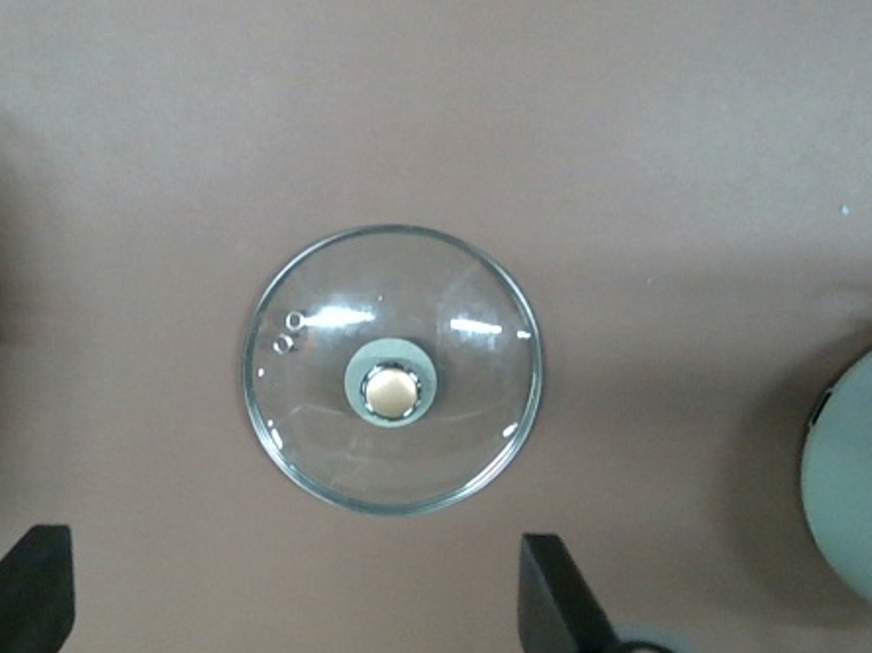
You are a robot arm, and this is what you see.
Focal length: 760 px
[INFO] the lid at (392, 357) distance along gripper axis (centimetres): 41.5
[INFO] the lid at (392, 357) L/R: right
